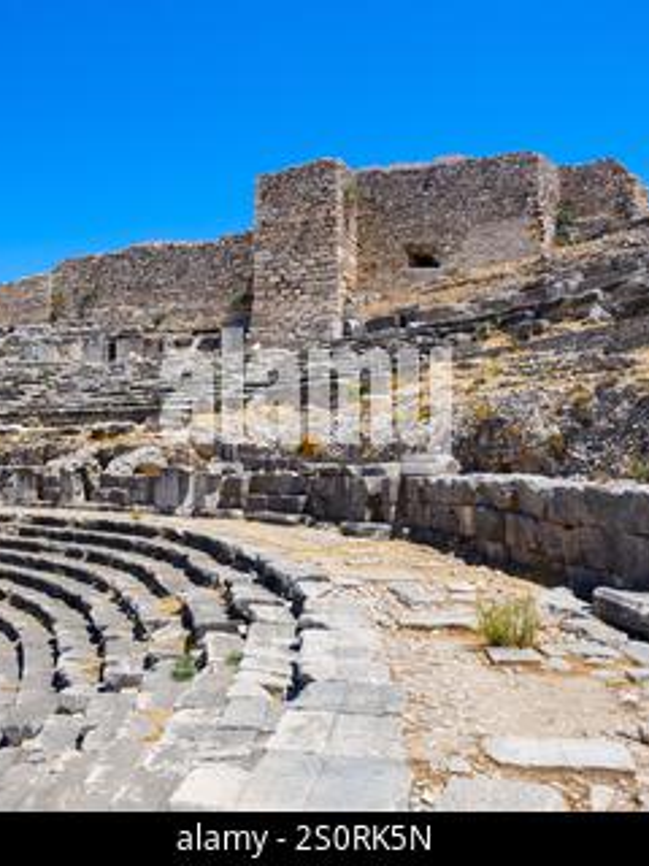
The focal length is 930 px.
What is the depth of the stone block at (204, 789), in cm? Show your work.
Edges: (170, 806), (249, 773)
Physical span ≈ 27.0 cm
Span in pixels = √((249 − 170)² + (806 − 773)²) = 86 px
Distance = focal length × physical span ÷ span in pixels = 930 × 27.0 ÷ 86 = 292.0 cm
